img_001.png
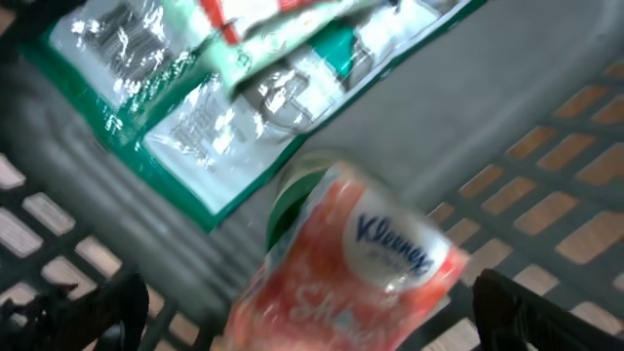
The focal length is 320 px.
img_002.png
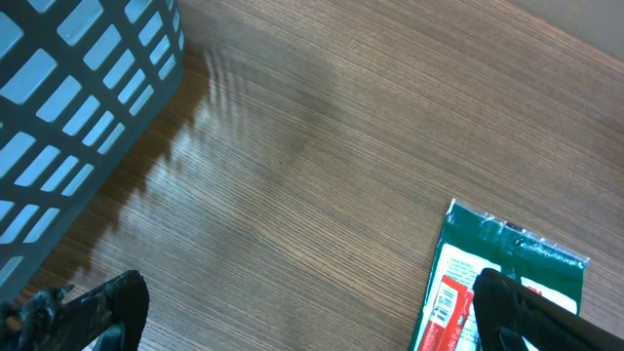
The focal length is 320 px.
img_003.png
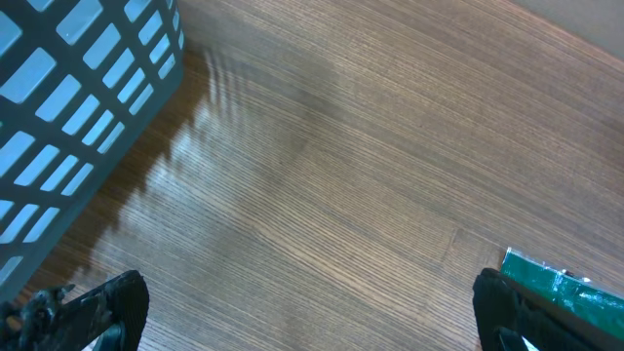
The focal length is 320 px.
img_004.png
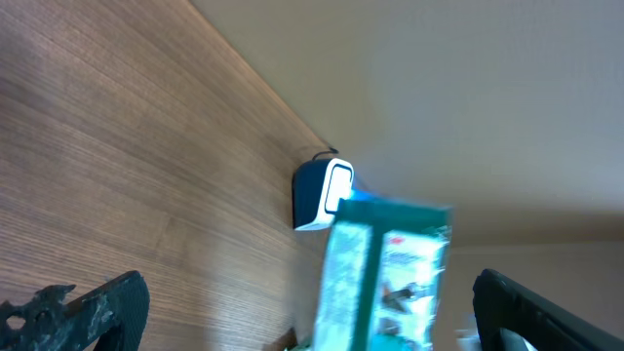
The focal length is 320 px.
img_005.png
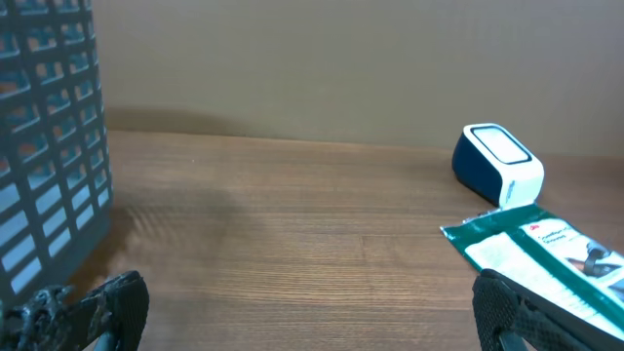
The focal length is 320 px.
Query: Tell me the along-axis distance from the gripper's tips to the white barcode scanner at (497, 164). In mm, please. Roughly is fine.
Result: 336
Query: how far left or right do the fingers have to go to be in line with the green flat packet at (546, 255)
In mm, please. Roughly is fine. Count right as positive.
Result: 250
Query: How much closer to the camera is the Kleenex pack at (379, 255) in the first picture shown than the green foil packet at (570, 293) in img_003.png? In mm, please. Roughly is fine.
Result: 194
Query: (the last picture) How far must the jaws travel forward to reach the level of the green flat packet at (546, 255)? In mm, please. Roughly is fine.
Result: 194
